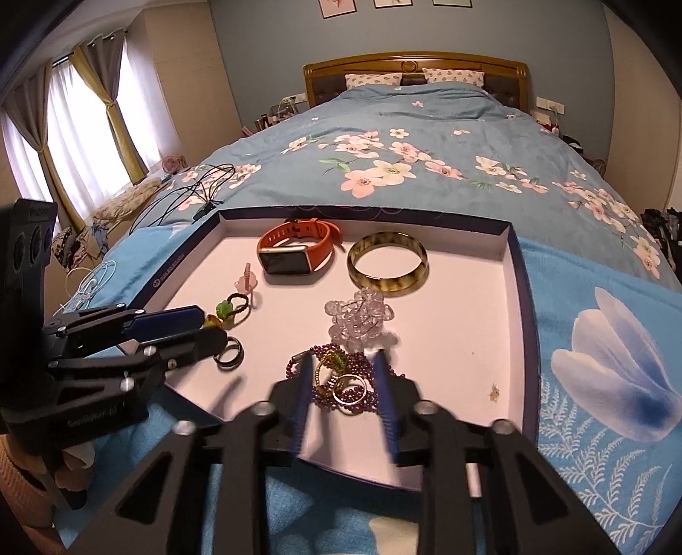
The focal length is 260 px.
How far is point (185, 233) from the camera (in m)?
0.30
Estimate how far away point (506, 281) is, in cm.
16.7
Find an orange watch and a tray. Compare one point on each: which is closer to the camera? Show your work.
Orange watch: pixel (290, 259), depth ≈ 19.8 cm
Tray: pixel (463, 334), depth ≈ 14.9 cm
Comparison: 14.9 < 19.8
Answer: tray
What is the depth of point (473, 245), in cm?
19.0
